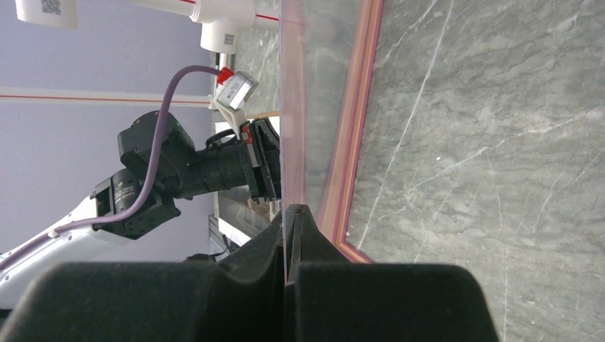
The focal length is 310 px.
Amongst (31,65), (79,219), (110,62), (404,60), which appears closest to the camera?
(404,60)

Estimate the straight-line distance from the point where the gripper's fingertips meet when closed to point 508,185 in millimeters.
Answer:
197

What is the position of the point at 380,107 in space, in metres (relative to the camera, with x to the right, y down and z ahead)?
(0.084, -0.071, 0.357)

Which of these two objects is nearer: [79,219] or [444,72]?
[444,72]

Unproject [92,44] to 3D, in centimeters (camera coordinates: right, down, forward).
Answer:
(-50.9, -29.6, 72.3)

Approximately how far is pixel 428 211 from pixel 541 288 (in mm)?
109

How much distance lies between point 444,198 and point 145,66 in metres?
0.797

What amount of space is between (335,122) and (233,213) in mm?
453

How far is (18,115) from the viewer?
2.189 feet

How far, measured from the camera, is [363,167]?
0.388 m

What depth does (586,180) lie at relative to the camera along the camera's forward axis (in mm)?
209

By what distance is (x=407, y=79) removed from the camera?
0.324 meters

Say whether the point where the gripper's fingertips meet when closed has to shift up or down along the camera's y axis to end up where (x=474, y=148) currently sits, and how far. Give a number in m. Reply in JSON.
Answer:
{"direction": "up", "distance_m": 0.037}

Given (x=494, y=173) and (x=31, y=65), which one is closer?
(x=494, y=173)

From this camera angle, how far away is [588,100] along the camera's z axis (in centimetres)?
20.6

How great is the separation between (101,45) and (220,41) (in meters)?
0.597

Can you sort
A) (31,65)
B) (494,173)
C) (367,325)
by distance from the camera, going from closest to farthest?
(367,325)
(494,173)
(31,65)

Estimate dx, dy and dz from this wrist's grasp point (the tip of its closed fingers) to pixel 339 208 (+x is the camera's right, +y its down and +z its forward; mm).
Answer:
(49, 34, 274)

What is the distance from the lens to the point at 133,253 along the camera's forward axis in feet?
2.766

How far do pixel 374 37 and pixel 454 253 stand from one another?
248 mm

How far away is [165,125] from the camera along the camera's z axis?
326 millimetres

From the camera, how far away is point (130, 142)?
0.318 metres

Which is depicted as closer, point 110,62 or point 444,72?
point 444,72

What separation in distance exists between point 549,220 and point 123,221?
417 mm

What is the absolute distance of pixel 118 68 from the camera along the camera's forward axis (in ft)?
2.491

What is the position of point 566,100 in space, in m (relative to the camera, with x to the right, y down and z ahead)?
(0.182, -0.049, 0.215)

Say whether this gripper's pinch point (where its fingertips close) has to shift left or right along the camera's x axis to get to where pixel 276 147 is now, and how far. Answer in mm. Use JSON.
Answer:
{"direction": "left", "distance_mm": 32}
